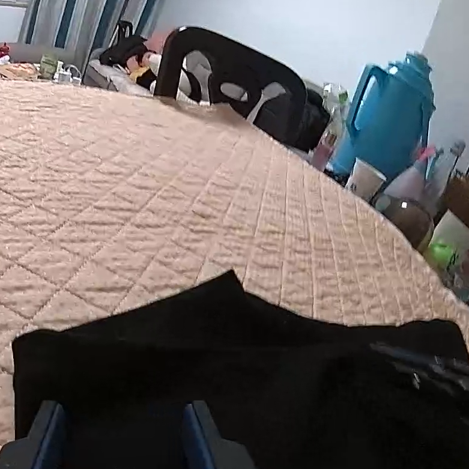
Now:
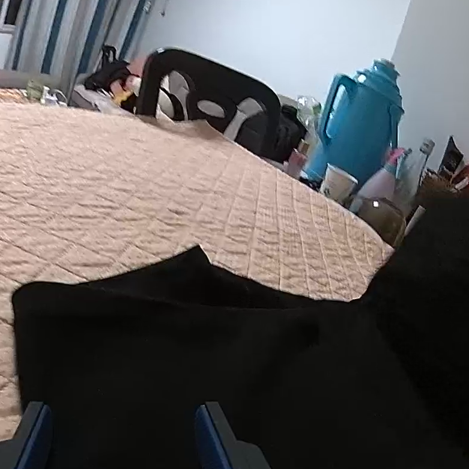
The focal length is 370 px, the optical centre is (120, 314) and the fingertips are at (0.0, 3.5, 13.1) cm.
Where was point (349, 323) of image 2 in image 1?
[387, 355]
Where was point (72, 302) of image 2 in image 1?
[90, 350]
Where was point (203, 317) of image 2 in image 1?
[240, 362]
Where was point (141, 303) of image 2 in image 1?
[170, 348]
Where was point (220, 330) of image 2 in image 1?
[257, 371]
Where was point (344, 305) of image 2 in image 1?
[378, 333]
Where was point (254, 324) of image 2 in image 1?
[296, 367]
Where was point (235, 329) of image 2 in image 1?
[273, 369]
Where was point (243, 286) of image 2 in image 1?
[281, 319]
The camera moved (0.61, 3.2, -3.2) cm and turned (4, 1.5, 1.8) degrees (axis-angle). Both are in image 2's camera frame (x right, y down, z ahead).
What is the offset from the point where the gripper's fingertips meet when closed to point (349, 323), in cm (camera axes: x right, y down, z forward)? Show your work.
In image 1: (387, 355)
Lens distortion: too large to triangulate
Depth ≈ 24.2 cm
Right of the camera ≈ 17.4 cm
Down from the camera ≈ 0.7 cm
Offset = (right, down, depth) - fingertips = (17.4, 0.7, 24.2) - (0.0, 3.5, 13.1) = (17.4, -2.8, 11.1) cm
Between the fingers? no
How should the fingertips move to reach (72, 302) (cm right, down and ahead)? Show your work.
In image 1: (90, 350)
Lens distortion: small
Corrected for the turn = (90, 350) rotated by (-4, -1.5, -1.8) degrees = (81, 378)
Parallax in y = 378 - 302 = 76 px
Pixels from centre = 378 - 314 = 64 px
Depth = (focal length × move down - pixels from centre × move ahead) / parallax = (370 × 3.2 - 64 × (-3.2)) / 76 = (1184 - (-204.8)) / 76 = 1388.8 / 76 = 18.3 cm
Right of the camera = (x - centre x) × depth / focal length = (72 - 120) × 18.3 / 370 = -2.4 cm
Down from the camera = (y - centre y) × depth / focal length = (302 - 314) × 18.3 / 370 = -0.6 cm
Offset = (right, down, depth) - fingertips = (-2.4, -0.6, 18.3) - (0.0, 3.5, 13.1) = (-2.4, -4.1, 5.2) cm
Between the fingers? no
